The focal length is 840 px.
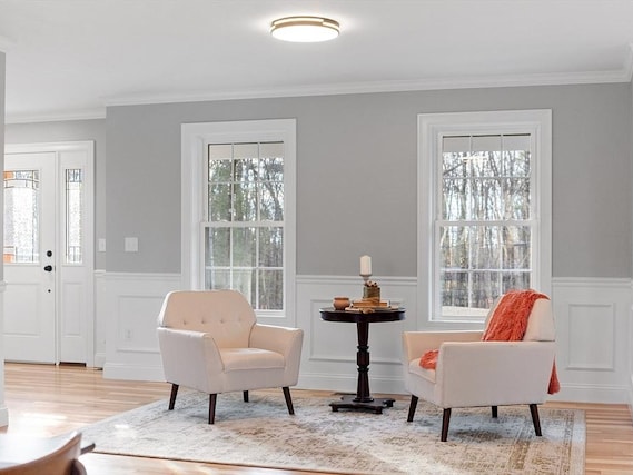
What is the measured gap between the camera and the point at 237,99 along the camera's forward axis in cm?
691

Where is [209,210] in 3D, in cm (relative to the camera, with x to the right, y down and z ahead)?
(-91, -23, 715)

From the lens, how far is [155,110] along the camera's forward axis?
23.5 ft

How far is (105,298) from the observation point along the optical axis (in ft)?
24.8

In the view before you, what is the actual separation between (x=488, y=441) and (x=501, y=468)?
1.94 ft

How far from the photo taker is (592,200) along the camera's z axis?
6150 millimetres

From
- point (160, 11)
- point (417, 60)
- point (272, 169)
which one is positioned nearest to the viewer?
point (160, 11)

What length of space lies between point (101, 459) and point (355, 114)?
3.37 meters

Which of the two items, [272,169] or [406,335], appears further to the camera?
[272,169]

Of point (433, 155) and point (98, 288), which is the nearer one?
point (433, 155)

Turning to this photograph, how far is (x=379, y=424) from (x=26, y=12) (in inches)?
125

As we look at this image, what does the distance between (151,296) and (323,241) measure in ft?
5.18

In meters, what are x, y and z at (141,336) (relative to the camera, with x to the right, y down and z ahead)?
(-1.48, 0.84, 7.15)

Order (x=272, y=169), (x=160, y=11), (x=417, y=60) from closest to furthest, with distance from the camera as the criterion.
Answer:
(x=160, y=11) < (x=417, y=60) < (x=272, y=169)

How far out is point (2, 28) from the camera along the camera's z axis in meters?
5.01

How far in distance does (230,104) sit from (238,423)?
2.82 meters

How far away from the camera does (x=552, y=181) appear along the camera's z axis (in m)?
6.22

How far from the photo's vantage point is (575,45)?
5.33 metres

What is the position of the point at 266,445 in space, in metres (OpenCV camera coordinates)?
(-0.28, 1.16, 4.70)

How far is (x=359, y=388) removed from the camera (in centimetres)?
575

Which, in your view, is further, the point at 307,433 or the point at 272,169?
the point at 272,169

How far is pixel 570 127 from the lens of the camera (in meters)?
6.20

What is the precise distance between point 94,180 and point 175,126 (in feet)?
4.20
